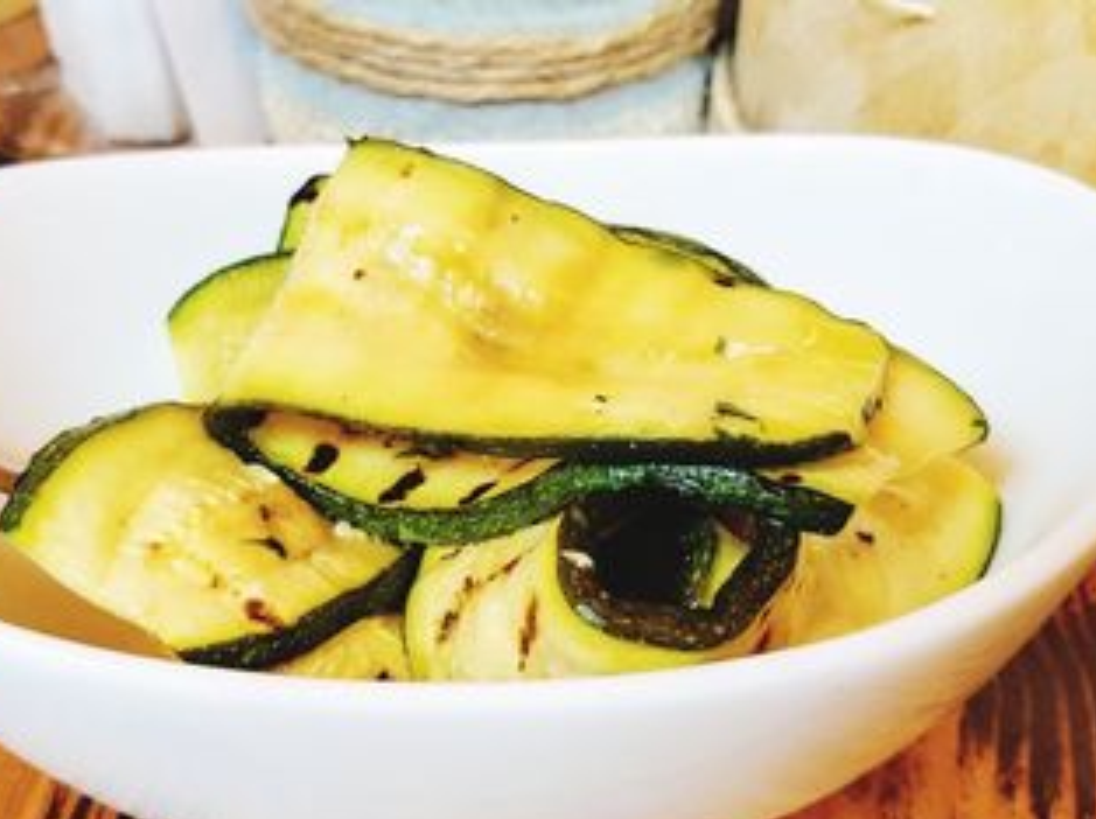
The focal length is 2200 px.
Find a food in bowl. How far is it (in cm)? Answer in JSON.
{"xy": [509, 449], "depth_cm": 27.8}
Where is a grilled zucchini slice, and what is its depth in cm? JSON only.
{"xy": [544, 330], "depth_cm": 28.9}
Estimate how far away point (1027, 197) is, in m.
0.321
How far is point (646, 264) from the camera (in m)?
0.294
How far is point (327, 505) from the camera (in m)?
0.289
